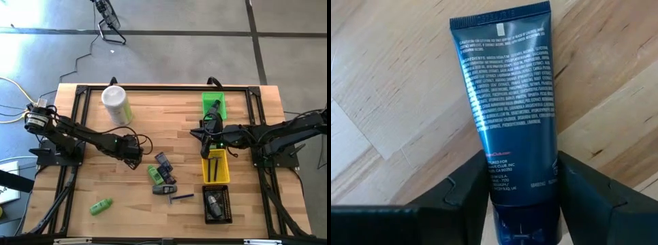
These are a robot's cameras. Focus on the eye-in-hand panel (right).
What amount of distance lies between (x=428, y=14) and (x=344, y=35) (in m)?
0.041

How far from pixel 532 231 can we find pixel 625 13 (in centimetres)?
9.8

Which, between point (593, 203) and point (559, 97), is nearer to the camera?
point (593, 203)

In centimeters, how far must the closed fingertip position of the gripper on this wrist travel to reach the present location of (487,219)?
3.3

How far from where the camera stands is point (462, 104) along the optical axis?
0.103m

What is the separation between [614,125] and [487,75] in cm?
6.0

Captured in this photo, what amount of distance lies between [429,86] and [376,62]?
2.7cm

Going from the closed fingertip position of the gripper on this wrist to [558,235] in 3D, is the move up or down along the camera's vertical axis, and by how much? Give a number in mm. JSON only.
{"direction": "down", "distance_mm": 28}

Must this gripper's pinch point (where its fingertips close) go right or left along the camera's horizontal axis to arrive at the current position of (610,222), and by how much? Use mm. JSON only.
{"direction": "right", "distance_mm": 18}

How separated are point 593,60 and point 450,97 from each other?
65mm

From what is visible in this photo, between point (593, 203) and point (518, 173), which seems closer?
point (593, 203)

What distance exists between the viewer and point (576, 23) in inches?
3.67

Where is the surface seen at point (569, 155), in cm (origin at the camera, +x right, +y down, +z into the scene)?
(3.5, 1.5, 10.2)

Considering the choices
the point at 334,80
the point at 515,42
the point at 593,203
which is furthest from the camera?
the point at 334,80

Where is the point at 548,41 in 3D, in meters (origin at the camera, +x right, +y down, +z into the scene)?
(0.021, -0.032, 0.086)

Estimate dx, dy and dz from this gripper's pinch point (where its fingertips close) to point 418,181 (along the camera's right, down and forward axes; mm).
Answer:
(-51, 9, 1)

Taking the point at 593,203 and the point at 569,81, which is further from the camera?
the point at 569,81

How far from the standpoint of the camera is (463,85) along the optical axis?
0.333 ft

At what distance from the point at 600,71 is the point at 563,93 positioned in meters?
0.018

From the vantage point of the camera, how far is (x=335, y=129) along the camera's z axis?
11.0 cm

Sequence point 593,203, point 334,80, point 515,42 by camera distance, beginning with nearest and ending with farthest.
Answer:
point 593,203
point 515,42
point 334,80

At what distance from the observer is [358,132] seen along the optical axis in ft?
0.359

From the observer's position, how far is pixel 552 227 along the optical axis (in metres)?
0.089

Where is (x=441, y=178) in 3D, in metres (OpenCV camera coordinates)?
(-0.026, 0.028, 0.109)

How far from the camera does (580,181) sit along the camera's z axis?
0.073 meters

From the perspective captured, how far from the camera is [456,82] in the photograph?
0.333ft

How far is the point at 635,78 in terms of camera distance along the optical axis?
94 mm
